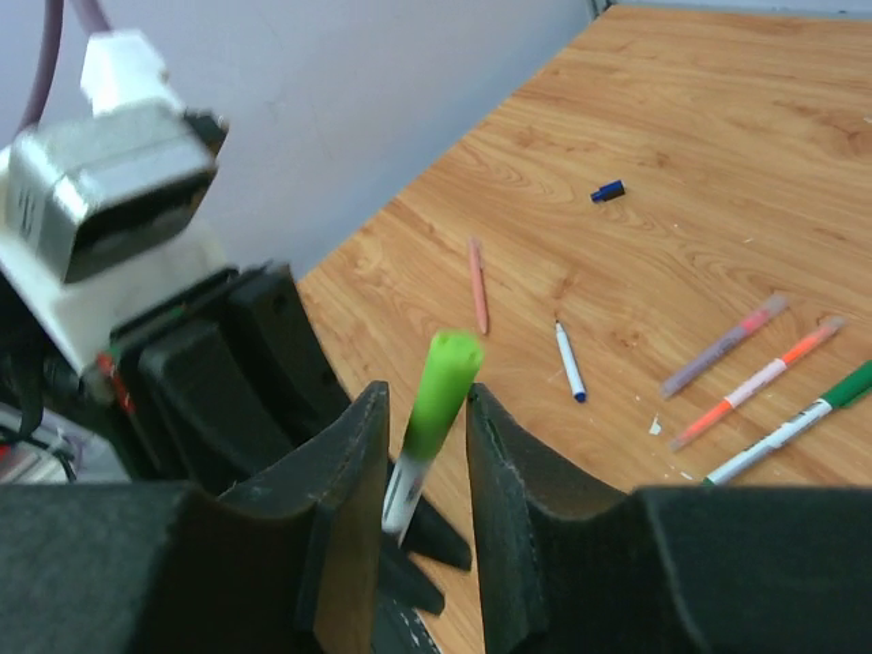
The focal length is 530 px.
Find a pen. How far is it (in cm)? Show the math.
Location: (765, 375)
Edges: (670, 447), (840, 319)
Size in the image = √((840 - 670)² + (447 - 319)²) = 213 px
Real size ≈ 15.3 cm
Distance = focal length · real size / size in the image = 530 · 15.3 / 213 = 38.1 cm
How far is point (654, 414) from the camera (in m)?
0.403
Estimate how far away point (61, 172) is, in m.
0.116
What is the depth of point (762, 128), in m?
0.519
